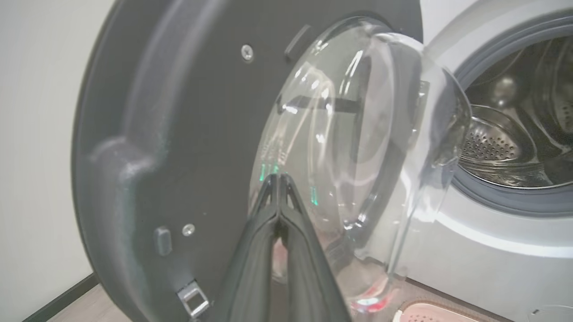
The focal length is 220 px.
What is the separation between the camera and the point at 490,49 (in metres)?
0.319

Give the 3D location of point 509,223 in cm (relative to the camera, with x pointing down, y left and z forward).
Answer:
(13.4, -42.5, 40.1)

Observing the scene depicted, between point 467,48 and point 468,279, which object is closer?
point 467,48

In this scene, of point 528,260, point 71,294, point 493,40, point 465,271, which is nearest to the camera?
point 493,40

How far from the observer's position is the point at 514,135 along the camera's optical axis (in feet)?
1.143

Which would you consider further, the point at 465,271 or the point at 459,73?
the point at 465,271

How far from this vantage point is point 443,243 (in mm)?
477

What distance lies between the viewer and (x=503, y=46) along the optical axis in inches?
12.17

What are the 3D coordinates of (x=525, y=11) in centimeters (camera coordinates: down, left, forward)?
(-19.5, -32.8, 27.9)

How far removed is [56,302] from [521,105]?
1.162 m

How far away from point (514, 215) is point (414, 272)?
271mm

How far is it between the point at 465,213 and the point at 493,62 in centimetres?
29.3

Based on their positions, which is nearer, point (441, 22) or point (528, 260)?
point (441, 22)

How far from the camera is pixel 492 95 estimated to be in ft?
1.122

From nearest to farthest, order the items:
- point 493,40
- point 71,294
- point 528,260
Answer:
1. point 493,40
2. point 528,260
3. point 71,294

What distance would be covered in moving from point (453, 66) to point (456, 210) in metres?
0.288

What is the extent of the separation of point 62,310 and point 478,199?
108.6 cm

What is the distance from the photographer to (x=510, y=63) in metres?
0.313

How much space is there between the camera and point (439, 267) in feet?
1.668

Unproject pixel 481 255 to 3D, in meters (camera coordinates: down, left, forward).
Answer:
(0.211, -0.404, 0.439)

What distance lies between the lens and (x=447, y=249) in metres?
0.478

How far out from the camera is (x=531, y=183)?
0.360 meters

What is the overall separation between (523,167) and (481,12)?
26.5 centimetres
